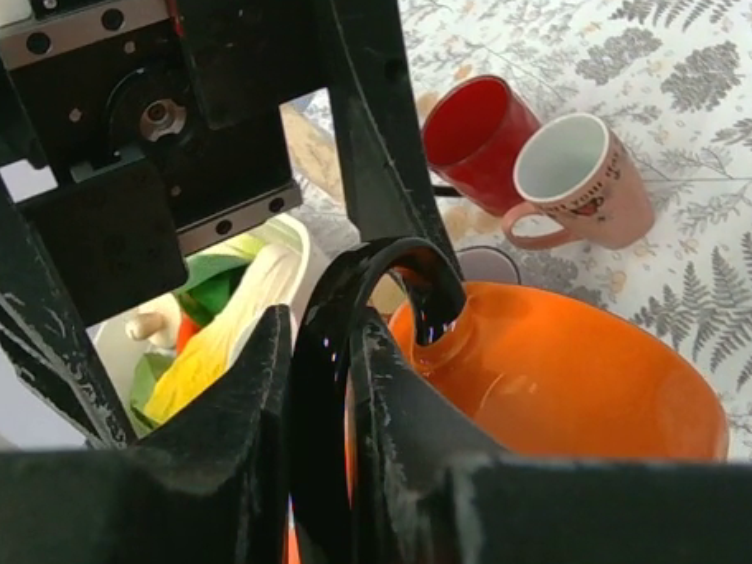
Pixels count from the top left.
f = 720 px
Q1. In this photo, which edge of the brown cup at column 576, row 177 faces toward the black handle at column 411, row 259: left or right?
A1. left

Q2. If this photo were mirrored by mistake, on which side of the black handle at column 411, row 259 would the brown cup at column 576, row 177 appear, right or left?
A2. left

